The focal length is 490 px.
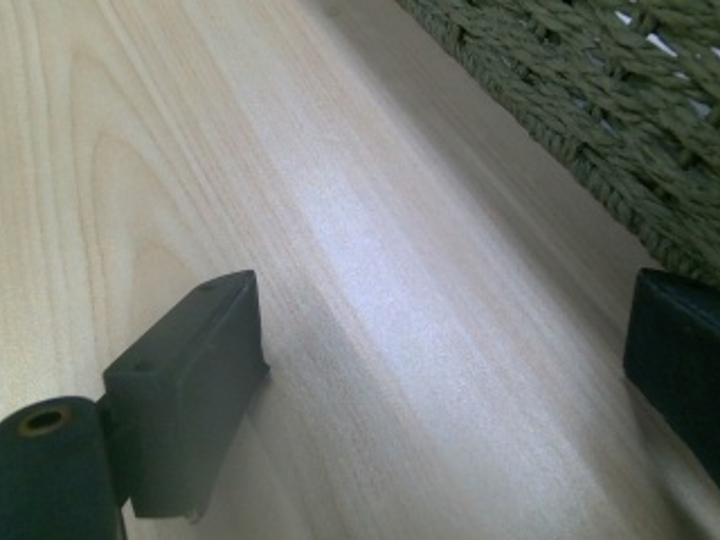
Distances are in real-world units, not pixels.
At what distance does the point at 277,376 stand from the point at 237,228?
0.040 metres

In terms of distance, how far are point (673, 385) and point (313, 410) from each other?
0.213 feet

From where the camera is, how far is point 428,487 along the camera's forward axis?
0.090 meters

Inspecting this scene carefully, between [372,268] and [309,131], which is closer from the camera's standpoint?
[372,268]

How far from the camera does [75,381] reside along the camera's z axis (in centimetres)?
10.7

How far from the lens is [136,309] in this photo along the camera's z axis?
114 millimetres

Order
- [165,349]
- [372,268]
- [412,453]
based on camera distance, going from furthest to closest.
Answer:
[372,268] → [412,453] → [165,349]

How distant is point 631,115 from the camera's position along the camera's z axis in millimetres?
96

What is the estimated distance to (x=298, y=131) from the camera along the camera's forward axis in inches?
5.42

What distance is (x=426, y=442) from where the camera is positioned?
9.4 centimetres

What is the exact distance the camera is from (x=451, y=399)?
0.320ft

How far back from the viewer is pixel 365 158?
131mm

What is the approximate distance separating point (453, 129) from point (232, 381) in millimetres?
90

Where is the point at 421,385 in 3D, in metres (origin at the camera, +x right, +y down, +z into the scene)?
(0.013, 0.024, 0.099)

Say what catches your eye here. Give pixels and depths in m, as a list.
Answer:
- basket wall [714, 147]: 0.082 m

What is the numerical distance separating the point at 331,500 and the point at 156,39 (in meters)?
0.151

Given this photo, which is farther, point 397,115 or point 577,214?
point 397,115

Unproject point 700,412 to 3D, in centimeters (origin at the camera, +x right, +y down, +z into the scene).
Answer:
(5.0, 2.1, 6.7)
